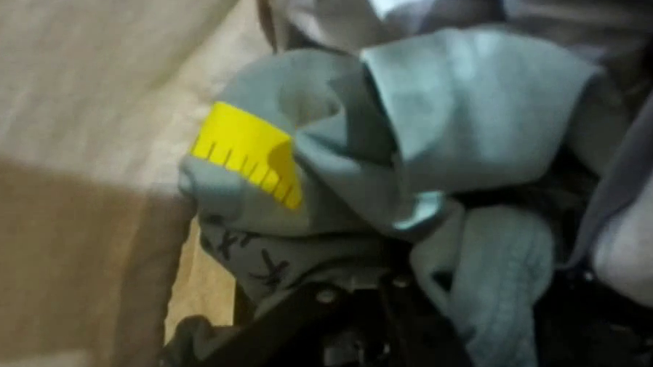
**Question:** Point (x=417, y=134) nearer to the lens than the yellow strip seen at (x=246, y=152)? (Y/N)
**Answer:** Y

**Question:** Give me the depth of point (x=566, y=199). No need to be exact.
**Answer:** It's about 0.13 m away.

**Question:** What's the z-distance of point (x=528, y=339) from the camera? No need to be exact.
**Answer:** Looks like 0.10 m.

